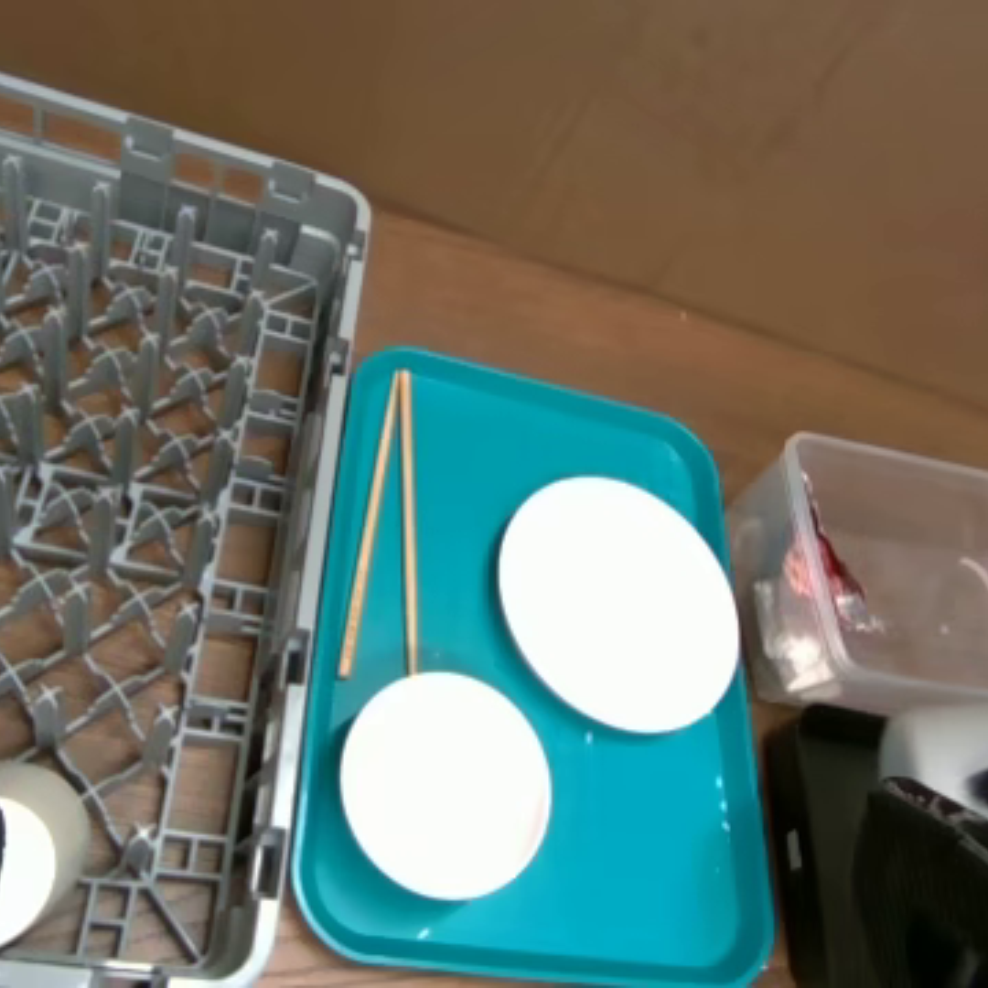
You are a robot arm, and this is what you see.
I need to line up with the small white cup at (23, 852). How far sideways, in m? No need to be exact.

0.16 m left

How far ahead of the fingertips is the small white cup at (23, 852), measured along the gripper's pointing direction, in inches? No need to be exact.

7 in

